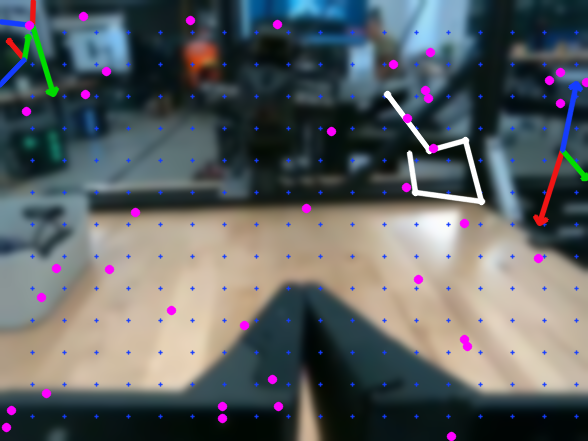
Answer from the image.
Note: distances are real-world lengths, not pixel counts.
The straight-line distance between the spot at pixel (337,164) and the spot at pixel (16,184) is 399.6 cm.
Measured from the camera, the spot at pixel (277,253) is 57.7 cm away.
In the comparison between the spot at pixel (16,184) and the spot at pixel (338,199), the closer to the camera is the spot at pixel (338,199).
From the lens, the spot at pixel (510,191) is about 70.6 cm away.
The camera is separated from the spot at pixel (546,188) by 78.4 cm.
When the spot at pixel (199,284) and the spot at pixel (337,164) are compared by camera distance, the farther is the spot at pixel (337,164).
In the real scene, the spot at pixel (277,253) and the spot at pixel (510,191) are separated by 39.1 cm, point to point.
